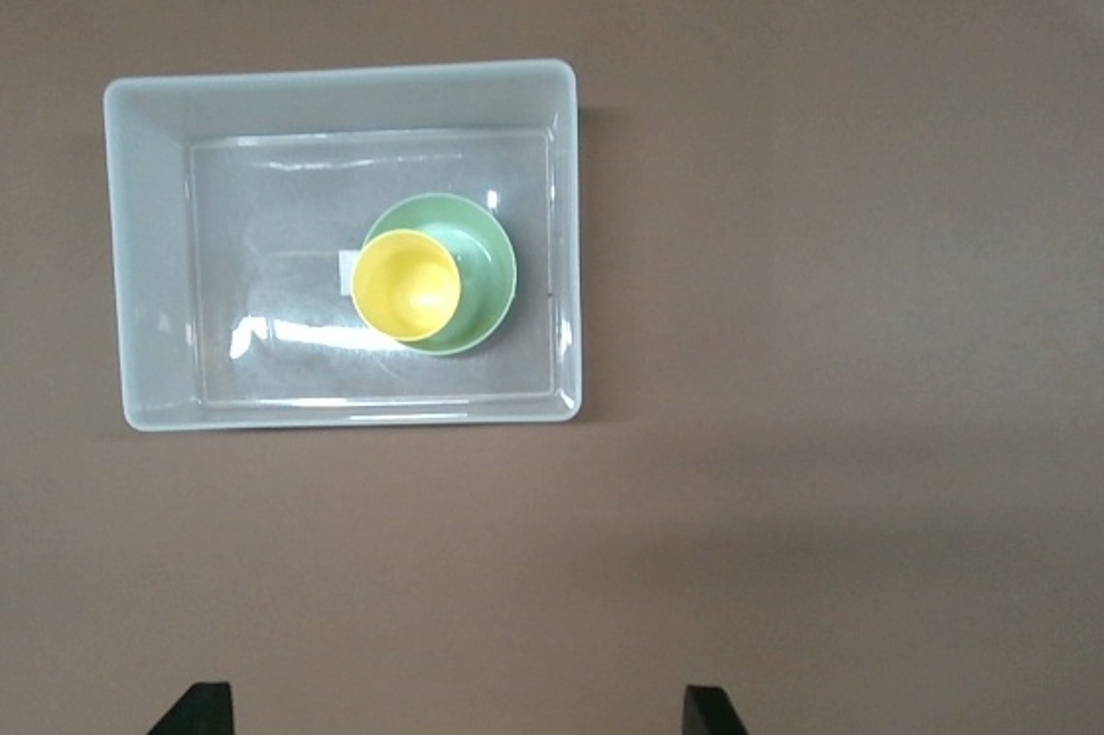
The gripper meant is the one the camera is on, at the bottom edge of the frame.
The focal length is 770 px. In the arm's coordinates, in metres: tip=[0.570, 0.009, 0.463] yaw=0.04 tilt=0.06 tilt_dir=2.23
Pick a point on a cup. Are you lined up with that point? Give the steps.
Cup: pixel (405, 288)
Going straight down, the gripper lands at: (514, 495)
Offset right in the picture ≈ -0.075 m
Offset up in the picture ≈ 0.159 m
Picture right, in the arm's axes = (cos(yaw), sin(yaw)) = (cos(0.04), sin(0.04)) = (0.999, 0.040)
Picture up, in the arm's axes = (-sin(yaw), cos(yaw)) = (-0.040, 0.999)
Move = offset right × picture right + offset up × picture up = -0.075 × (0.999, 0.040) + 0.159 × (-0.040, 0.999) = (-0.081, 0.156) m
New position = tip + move = (0.570, 0.009) + (-0.081, 0.156) = (0.489, 0.165) m
Distance to move = √((-0.081)² + 0.156²) = 0.176 m
Lined up (within 0.02 m)? 0.176 ≥ 0.02, so no
